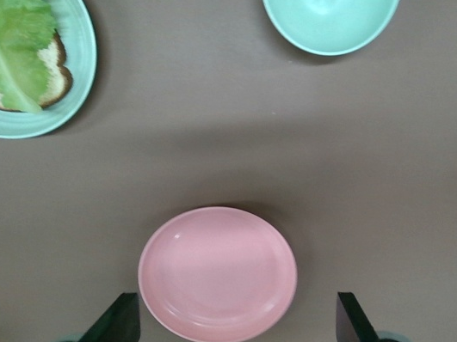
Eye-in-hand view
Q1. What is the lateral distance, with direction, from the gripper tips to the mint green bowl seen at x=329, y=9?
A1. Roughly 8 centimetres right.

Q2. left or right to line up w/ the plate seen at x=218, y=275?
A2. Confirmed: left.

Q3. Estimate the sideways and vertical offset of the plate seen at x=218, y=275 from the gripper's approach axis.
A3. It's 5 centimetres left and 10 centimetres down.

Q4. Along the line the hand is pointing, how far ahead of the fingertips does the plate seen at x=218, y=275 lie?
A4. Looks like 28 centimetres.

